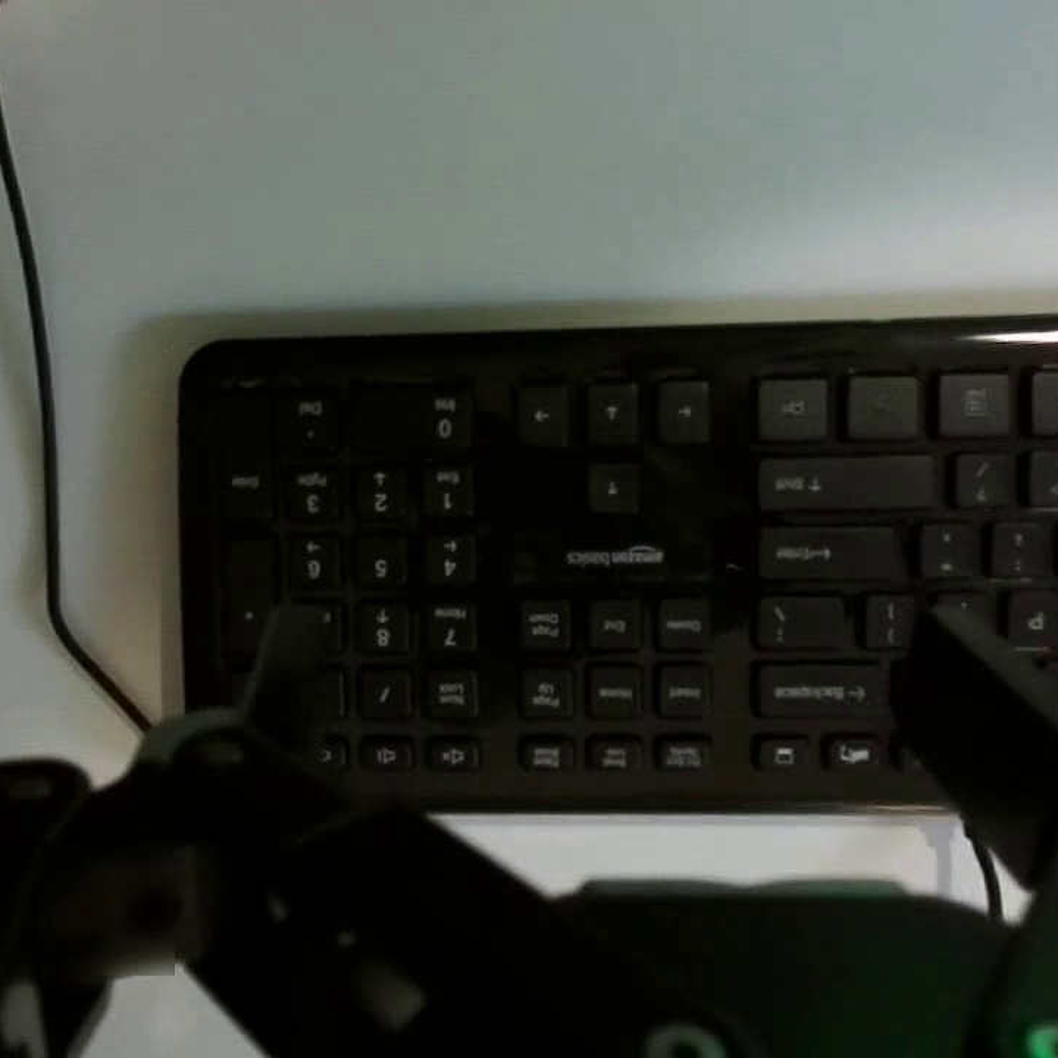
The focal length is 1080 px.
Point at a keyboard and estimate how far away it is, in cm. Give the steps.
Position in the image: (622, 531)
Endpoints: (755, 324), (769, 811)
Size in the image = √((769 - 755)² + (811 - 324)²) = 487 px
Physical size ≈ 13.5 cm
Depth = focal length × physical size / size in the image = 1080 × 13.5 / 487 = 29.9 cm
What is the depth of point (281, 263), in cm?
31.4
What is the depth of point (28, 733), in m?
0.341
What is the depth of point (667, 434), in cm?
29.4
